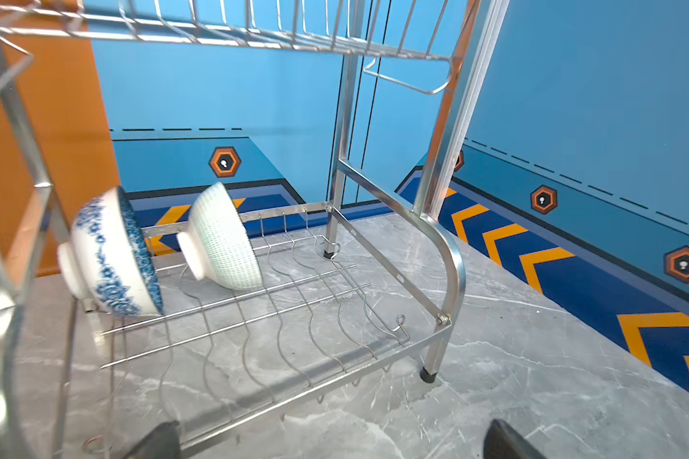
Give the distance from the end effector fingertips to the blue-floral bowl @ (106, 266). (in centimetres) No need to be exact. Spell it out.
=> Twenty-four centimetres
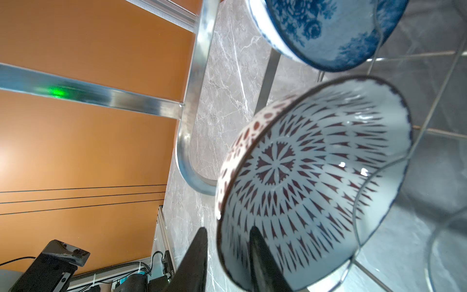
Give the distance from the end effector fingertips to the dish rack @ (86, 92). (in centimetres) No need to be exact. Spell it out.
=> Eleven centimetres
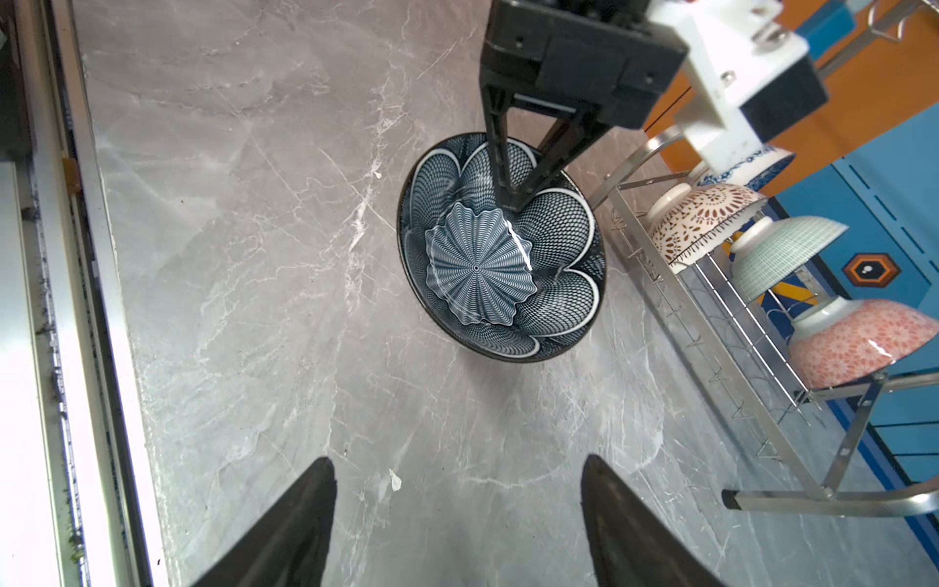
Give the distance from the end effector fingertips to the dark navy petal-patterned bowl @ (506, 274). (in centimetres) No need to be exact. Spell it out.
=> Thirteen centimetres
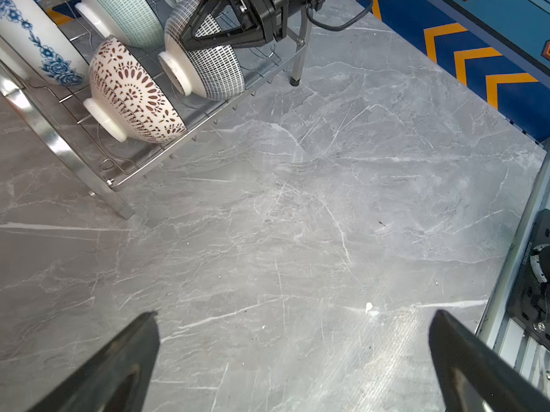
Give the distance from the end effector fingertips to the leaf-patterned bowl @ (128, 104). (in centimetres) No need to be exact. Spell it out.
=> Twenty-five centimetres
